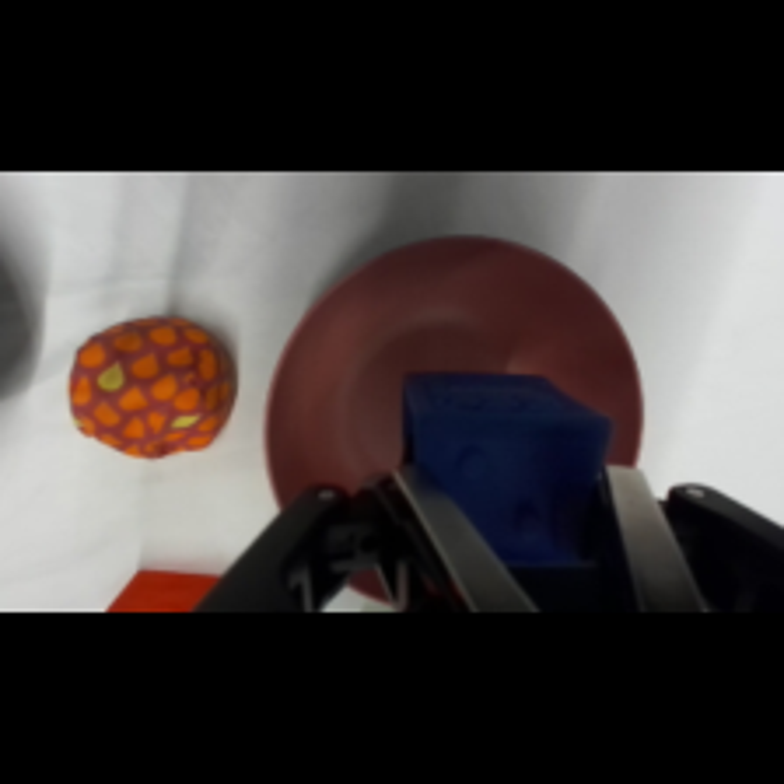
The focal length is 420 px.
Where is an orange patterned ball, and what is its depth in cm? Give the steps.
Position in the image: (152, 386)
Endpoints: (152, 320), (152, 456)
Size in pixels = 456 - 320 = 136 px
Physical size ~ 6.3 cm
Distance from the camera = focal length * physical size / size in pixels = 420 * 6.3 / 136 = 19.5 cm
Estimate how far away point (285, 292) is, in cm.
22.8
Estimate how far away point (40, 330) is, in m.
0.217
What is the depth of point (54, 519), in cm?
23.3
